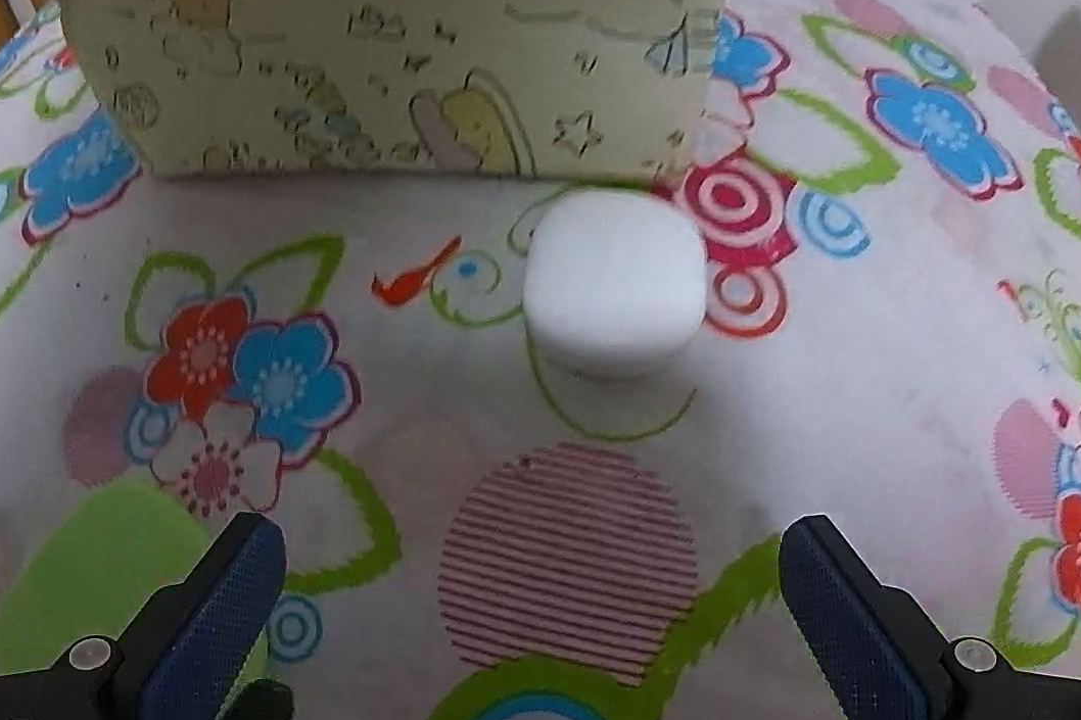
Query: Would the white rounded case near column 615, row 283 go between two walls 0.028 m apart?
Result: no
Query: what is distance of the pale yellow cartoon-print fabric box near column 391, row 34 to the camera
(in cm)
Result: 14.6 cm
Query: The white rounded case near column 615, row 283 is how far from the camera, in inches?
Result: 6.1 in
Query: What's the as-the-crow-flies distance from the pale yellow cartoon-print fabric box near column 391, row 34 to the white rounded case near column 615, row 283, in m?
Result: 0.087 m
